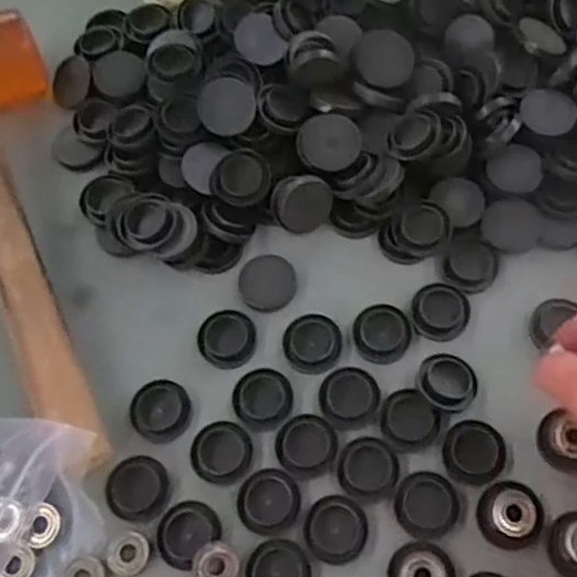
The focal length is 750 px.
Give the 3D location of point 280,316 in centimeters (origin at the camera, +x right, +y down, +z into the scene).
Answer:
(-0.4, 1.6, 42.3)

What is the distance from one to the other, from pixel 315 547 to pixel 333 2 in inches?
12.74

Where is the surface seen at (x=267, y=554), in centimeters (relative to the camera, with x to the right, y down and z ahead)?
(-1.0, 13.1, 37.0)

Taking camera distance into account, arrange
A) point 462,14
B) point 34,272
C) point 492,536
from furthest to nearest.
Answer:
1. point 462,14
2. point 34,272
3. point 492,536

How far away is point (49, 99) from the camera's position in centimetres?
49.1

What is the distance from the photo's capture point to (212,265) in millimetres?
436

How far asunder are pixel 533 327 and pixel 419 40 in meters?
0.198

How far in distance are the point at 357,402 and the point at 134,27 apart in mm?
293

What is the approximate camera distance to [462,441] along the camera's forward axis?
38.1 cm

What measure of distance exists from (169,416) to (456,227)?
0.190m

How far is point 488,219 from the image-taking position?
1.392 feet

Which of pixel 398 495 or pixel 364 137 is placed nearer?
pixel 398 495

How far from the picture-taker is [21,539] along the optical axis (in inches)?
14.71

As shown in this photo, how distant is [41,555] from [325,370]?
0.558 ft

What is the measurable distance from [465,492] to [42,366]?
0.734ft

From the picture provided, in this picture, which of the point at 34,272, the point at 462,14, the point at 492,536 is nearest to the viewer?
the point at 492,536

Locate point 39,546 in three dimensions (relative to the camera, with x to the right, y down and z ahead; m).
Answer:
(-0.123, 0.128, 0.379)

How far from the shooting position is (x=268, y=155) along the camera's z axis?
0.446 metres

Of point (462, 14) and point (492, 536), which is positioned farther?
point (462, 14)

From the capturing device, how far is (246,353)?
41.4 cm

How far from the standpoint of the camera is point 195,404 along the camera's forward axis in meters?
0.405

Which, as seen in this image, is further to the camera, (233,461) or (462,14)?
(462,14)

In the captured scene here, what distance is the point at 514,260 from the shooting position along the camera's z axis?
1.376 feet
